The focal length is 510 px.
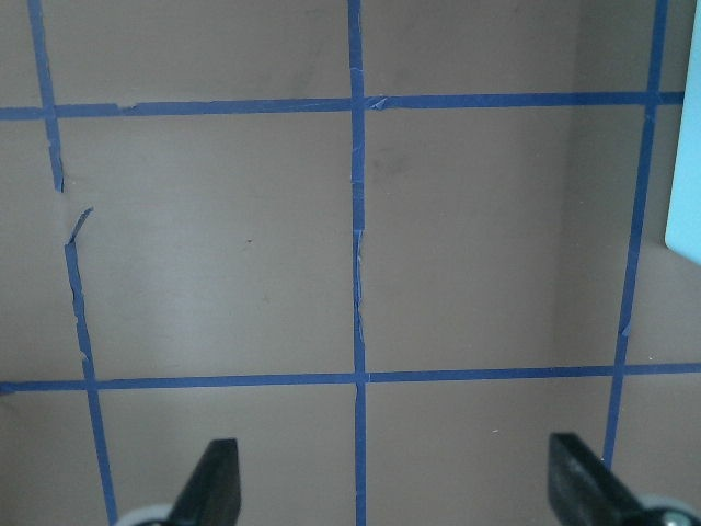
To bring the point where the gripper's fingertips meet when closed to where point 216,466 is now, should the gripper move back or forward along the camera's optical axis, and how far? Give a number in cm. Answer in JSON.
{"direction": "back", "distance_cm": 3.3}

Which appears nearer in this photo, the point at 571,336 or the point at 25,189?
the point at 25,189

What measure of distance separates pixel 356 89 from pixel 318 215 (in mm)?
106

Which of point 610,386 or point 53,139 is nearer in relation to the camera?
point 53,139

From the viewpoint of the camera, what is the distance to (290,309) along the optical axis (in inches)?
17.63

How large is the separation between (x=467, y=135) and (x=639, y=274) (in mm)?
198

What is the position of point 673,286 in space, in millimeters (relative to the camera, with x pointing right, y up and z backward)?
(280, -24, -448)

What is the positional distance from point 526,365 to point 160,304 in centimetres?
33.4

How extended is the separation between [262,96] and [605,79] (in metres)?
0.273

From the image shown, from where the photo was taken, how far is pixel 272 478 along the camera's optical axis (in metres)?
0.491

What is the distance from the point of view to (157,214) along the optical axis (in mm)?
424

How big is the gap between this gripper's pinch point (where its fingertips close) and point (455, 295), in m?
0.298

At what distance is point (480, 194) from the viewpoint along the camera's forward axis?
42.4 centimetres

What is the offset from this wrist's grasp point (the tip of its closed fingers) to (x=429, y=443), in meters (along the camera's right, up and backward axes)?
(0.059, -0.116, -0.324)

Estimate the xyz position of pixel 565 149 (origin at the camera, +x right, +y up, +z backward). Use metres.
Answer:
(0.172, 0.090, -0.416)

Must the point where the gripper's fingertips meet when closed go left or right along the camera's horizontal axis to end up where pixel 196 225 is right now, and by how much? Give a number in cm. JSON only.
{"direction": "left", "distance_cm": 14.6}

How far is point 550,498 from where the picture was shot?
0.145 metres

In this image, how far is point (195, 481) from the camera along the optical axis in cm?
11.9

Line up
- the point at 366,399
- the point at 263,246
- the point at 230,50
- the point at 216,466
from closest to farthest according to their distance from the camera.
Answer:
1. the point at 216,466
2. the point at 230,50
3. the point at 263,246
4. the point at 366,399

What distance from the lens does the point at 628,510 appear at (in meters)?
0.109

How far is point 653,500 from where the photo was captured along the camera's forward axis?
505 mm

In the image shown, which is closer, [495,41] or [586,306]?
[495,41]

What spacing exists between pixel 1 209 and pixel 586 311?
0.510m

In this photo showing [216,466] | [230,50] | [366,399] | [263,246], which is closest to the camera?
[216,466]

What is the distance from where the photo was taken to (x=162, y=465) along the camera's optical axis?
0.486 metres

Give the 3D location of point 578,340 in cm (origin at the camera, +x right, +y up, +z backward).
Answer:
(20.1, -7.3, -46.0)

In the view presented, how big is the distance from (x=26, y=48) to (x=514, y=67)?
1.247 ft
